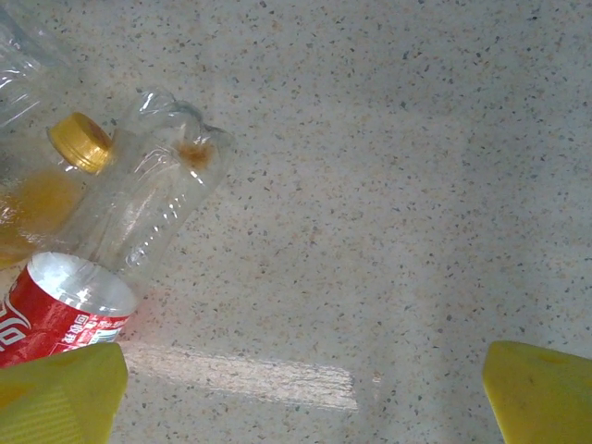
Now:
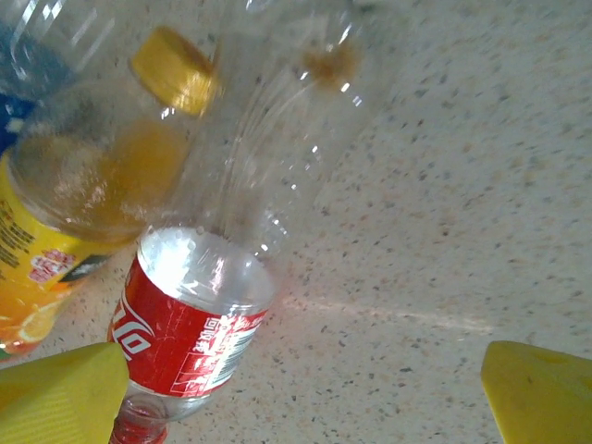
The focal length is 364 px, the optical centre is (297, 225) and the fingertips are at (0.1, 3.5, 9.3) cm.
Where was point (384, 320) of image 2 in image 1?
[219, 335]
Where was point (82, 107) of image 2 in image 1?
[2, 156]
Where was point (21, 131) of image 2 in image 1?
out of view
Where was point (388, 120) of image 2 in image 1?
[230, 194]
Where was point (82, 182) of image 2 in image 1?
out of view
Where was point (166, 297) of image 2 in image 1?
[48, 298]
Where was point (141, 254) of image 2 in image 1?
[32, 267]
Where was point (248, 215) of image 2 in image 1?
[121, 249]
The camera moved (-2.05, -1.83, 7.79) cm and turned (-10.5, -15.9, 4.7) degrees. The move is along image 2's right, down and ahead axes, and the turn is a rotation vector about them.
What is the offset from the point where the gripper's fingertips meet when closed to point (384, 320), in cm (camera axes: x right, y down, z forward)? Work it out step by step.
Same point in image 1: (219, 335)
Lens distortion: small
With the camera's turn undone = (219, 335) rotated by (10.5, 15.9, -4.7) degrees = (328, 265)
Disparity in x = 328 - 384 = -56 px
Pixels from centre = 328 - 297 = 31 px
Depth = (focal length · move right - pixels from centre · move ahead) / disparity = (364 · (-2.05) - 31 · 7.79) / (-56) = (-746.2 - 241.49) / (-56) = -987.69 / (-56) = 17.6 cm
Right of the camera = (x - centre x) · depth / focal length = (384 - 297) · 17.6 / 364 = 4.2 cm
Down from the camera = (y - centre y) · depth / focal length = (320 - 225) · 17.6 / 364 = 4.6 cm
Offset = (right, down, depth) - fingertips = (4.2, 4.6, 17.6) - (0.1, 3.5, 9.3) = (4.1, 1.1, 8.3) cm
Between the fingers? no
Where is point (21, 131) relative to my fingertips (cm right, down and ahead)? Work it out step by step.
Same point in image 1: out of view, so can't triangulate
Depth by eye ≈ 14.9 cm
Right of the camera ≈ -11.5 cm
Down from the camera ≈ -3.9 cm
Offset = (right, down, depth) - fingertips = (-11.5, -3.9, 14.9) - (0.1, 3.5, 9.3) = (-11.6, -7.4, 5.6) cm
Between the fingers? no
